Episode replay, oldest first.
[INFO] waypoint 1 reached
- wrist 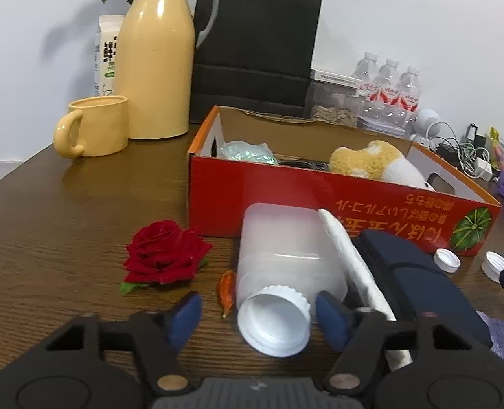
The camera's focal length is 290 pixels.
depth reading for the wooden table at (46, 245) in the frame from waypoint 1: 20 cm.
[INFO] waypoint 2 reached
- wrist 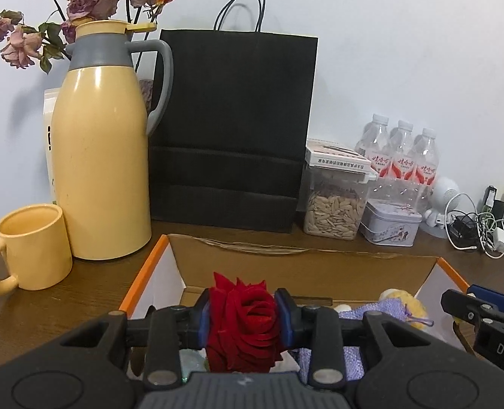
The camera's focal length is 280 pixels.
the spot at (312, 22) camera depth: 46 cm.
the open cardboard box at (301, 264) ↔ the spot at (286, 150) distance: 21 cm.
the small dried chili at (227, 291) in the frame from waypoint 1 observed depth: 18 cm.
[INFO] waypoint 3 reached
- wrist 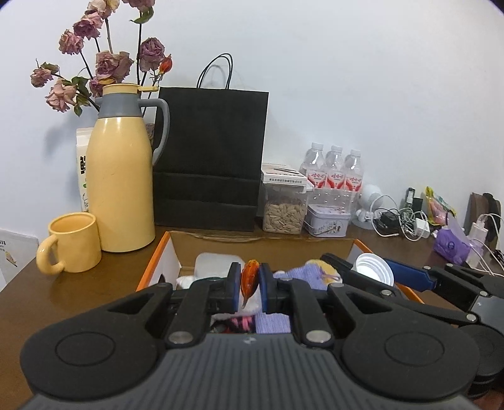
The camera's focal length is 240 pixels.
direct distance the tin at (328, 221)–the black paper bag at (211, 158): 32 cm.
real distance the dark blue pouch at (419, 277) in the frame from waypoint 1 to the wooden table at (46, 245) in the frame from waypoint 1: 29 cm.
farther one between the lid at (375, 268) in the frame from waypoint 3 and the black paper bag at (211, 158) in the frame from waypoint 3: The black paper bag.
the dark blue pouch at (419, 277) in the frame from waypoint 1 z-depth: 16 cm.
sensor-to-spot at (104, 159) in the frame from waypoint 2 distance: 30 cm.
